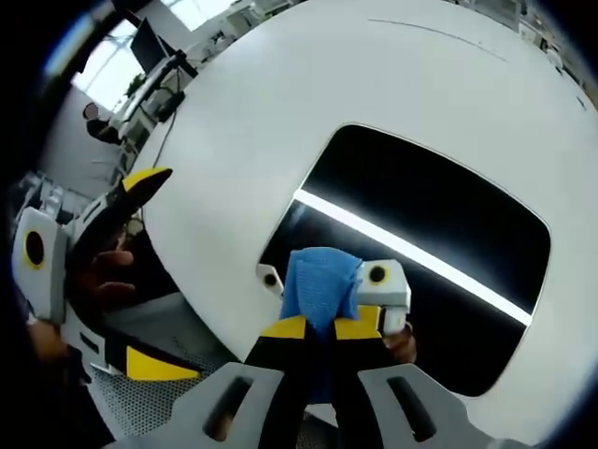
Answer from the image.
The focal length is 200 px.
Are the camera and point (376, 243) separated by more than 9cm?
yes
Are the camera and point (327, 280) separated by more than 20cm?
no
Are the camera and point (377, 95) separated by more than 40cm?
no
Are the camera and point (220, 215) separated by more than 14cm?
yes
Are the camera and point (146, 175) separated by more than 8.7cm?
yes
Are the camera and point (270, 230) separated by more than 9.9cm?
yes
